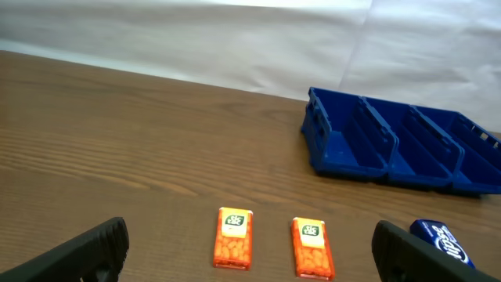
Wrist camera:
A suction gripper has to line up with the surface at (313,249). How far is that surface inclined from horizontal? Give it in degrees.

about 3 deg

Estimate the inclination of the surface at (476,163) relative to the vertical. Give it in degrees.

about 3 deg

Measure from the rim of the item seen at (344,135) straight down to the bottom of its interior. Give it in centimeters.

about 8 centimetres

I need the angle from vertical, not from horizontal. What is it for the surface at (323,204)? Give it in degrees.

about 90 deg

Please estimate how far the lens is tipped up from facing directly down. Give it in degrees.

about 56 deg

